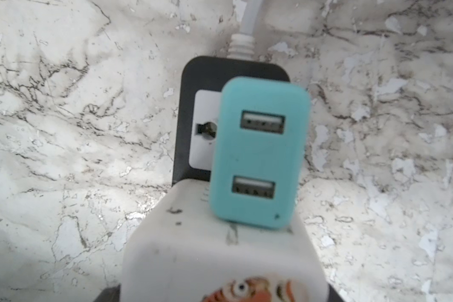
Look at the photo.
how big is the teal plug lengthwise
a) 9.9 cm
b) 3.9 cm
c) 2.5 cm
d) 6.2 cm
Answer: b
What's the teal plug's width?
a) 4.0 cm
b) 2.5 cm
c) 10.6 cm
d) 6.5 cm
Answer: b
How much distance separates the camera from the teal plug?
a) 7.9 cm
b) 12.2 cm
Answer: a
